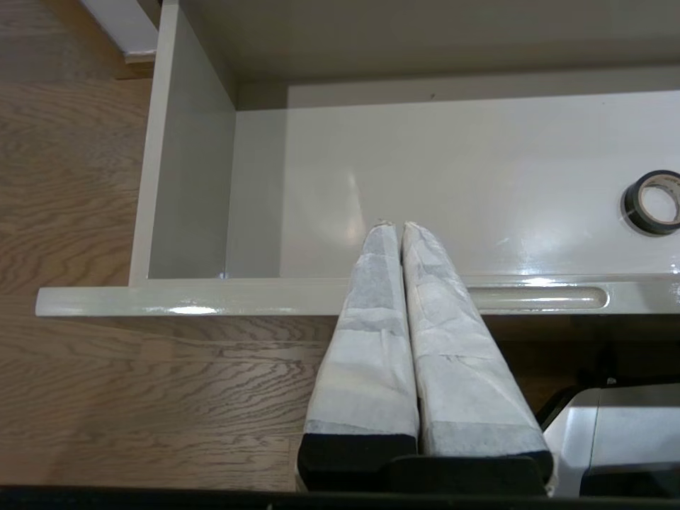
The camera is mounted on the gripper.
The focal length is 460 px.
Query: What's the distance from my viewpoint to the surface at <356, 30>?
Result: Roughly 44.1 cm
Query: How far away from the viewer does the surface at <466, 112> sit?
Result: Roughly 49.5 cm
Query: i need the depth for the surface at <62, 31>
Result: Roughly 113.5 cm
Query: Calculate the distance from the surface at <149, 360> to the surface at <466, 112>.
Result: Roughly 70.9 cm
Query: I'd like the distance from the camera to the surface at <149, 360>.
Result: Roughly 86.6 cm
